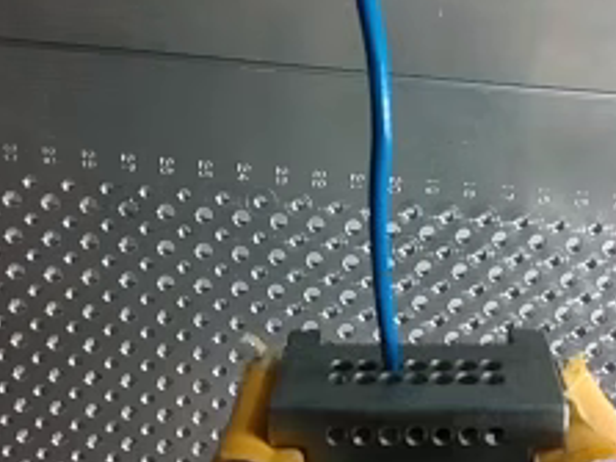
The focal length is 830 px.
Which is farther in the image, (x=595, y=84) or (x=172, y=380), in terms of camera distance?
(x=172, y=380)

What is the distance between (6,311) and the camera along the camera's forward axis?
0.48 m

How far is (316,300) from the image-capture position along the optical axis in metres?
0.46

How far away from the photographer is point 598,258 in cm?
43.7

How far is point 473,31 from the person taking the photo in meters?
0.41

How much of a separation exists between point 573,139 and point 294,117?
0.475 feet

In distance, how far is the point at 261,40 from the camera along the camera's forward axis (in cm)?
42.6

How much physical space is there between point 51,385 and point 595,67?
0.34m

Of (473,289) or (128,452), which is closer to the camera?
(473,289)

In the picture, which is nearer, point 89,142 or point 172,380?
point 89,142

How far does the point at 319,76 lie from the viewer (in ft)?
1.40

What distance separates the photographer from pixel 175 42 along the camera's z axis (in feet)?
1.41

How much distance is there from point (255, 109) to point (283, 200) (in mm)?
49

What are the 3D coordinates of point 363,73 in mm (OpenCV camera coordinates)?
(28, -80, 427)

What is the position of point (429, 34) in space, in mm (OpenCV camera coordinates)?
(61, -98, 417)

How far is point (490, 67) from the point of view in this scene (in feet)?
1.37

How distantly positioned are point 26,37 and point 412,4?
0.632 ft
